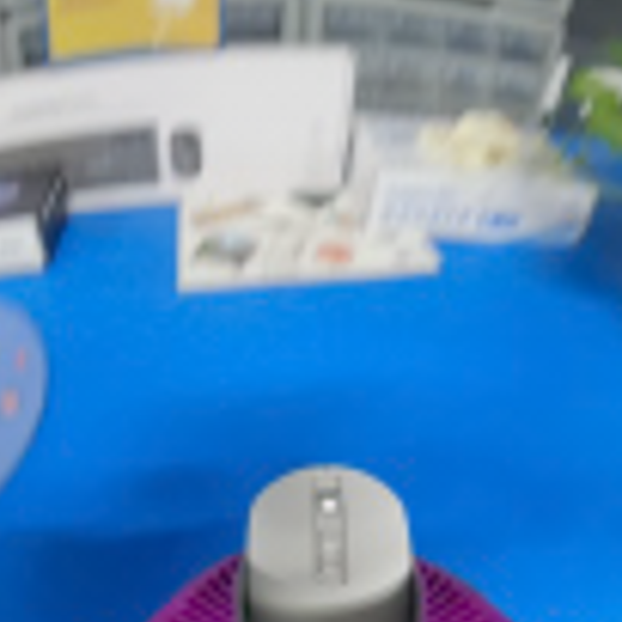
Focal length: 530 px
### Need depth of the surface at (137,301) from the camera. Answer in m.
I'd estimate 0.380 meters.

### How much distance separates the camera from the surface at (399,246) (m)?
That's 0.445 meters.

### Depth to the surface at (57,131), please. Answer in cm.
The camera is 41.6 centimeters from the surface at (57,131).

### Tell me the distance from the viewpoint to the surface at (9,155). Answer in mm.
419 millimeters, roughly.

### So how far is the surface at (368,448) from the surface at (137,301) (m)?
Around 0.201 meters.

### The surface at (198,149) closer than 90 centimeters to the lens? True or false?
True

